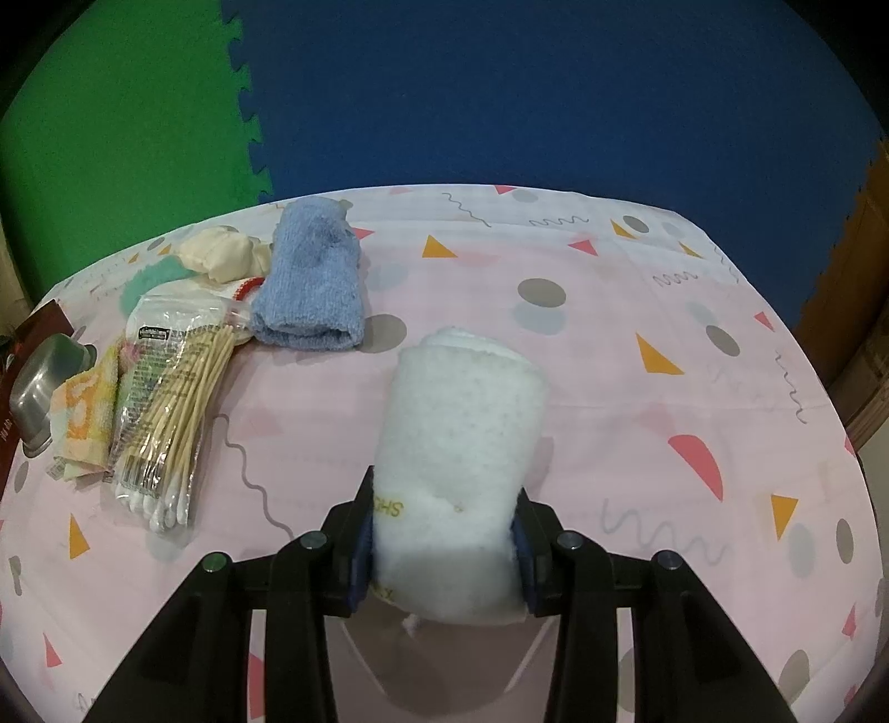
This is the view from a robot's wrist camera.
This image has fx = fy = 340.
Would a 6.8 cm slot accommodate the white towel seen at (464, 412) widthwise? Return a boolean.
true
What's the z-distance of the blue towel seen at (306, 307) from the camera?
Roughly 15.1 cm.
Find the depth of the white towel seen at (464, 412).
That's 9.0 cm.
